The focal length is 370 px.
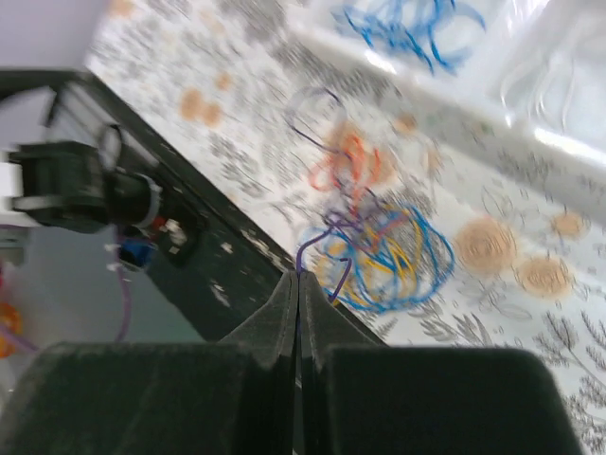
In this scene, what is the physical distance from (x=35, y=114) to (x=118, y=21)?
222mm

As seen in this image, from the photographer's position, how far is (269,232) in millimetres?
374

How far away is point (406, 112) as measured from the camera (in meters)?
0.306

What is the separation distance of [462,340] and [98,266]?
0.484 meters

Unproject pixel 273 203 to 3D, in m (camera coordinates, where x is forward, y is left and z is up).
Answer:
(0.373, 0.030, 0.028)

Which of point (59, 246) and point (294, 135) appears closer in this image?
point (294, 135)

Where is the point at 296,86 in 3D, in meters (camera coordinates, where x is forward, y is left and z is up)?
(0.364, 0.006, 0.142)

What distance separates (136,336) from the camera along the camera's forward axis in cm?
47.7

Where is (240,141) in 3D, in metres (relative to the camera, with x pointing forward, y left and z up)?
(0.398, 0.067, 0.096)

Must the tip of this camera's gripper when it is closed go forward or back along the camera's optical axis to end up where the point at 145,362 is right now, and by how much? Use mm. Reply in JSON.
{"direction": "back", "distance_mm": 116}

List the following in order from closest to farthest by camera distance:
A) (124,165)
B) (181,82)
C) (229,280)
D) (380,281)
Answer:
(380,281) → (229,280) → (181,82) → (124,165)

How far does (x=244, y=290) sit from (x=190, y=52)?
29.4 cm

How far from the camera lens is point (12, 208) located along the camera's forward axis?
0.332 meters

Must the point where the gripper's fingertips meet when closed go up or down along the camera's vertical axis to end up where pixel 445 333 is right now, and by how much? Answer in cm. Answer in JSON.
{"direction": "down", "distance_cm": 5.8}

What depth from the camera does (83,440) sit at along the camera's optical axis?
2.9cm

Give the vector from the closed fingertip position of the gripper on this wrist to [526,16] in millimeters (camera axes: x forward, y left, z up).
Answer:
(45, -120, 133)

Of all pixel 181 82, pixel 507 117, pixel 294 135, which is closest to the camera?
pixel 507 117

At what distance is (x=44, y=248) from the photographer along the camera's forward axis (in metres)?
0.615

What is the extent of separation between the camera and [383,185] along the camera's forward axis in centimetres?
31.4

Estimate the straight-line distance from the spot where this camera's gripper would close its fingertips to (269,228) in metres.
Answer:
0.228

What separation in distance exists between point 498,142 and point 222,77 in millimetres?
298

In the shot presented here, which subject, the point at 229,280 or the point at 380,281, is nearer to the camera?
the point at 380,281

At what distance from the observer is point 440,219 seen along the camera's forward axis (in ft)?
0.947

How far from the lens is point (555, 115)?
250mm

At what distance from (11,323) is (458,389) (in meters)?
0.815

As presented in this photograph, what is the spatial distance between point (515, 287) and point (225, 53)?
37.2 cm
